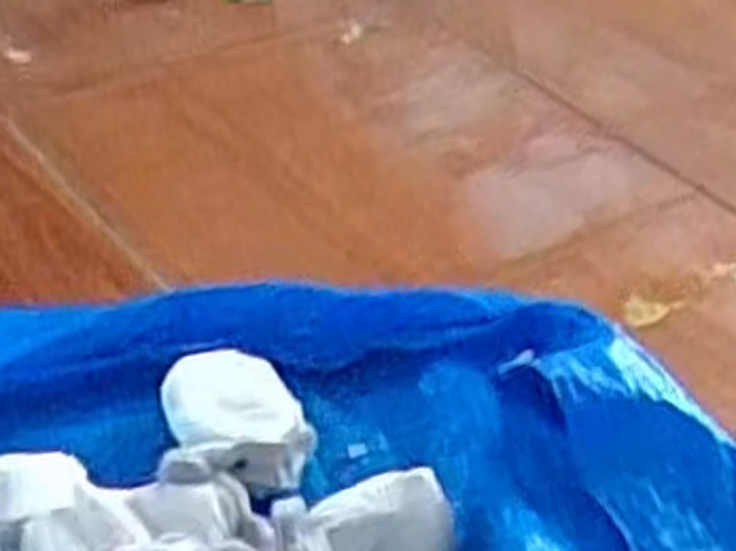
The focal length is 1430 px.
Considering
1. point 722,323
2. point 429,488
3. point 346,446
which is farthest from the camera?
point 722,323

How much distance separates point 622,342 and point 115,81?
0.877 m

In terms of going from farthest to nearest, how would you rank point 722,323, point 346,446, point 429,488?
point 722,323
point 346,446
point 429,488

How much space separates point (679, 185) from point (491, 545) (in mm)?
657

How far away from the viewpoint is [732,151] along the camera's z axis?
1.700 meters

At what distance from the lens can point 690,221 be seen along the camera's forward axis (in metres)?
1.562

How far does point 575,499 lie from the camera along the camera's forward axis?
1131mm

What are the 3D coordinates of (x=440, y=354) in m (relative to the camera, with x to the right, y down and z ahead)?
(0.065, 0.072, 1.287)

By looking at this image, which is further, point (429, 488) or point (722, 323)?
point (722, 323)

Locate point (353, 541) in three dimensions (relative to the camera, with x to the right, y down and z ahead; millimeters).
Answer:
(-11, 204, 1087)

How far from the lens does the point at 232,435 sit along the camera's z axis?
1162mm

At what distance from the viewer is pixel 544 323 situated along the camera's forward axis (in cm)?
128.4

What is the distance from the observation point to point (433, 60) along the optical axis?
5.979 feet

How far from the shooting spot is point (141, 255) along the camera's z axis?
1522 mm

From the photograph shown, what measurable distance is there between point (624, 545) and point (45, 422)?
0.512m

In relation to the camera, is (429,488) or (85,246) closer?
(429,488)

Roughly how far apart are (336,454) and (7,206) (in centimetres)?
45.1

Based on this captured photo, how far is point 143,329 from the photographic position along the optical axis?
130.7cm

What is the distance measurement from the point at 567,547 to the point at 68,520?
0.386 m

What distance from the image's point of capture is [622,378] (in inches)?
48.25

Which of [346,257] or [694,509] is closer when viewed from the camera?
[694,509]

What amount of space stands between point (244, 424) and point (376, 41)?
0.775 metres

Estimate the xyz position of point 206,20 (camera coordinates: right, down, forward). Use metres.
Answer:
(-0.204, -0.324, 1.858)
